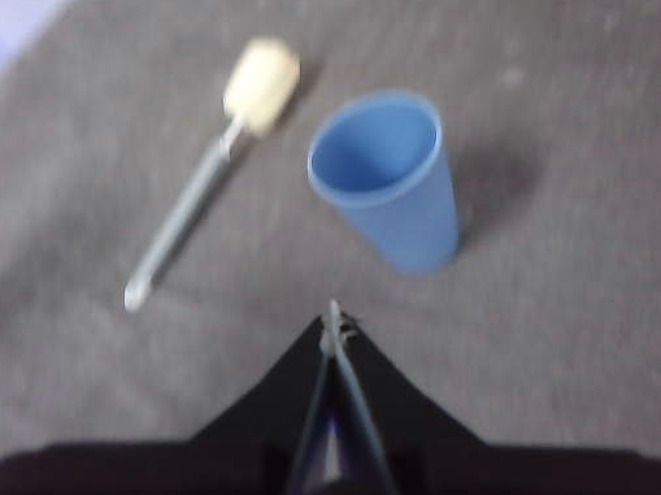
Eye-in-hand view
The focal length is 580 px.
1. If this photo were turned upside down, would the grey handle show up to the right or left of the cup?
right
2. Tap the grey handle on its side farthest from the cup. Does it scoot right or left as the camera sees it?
right
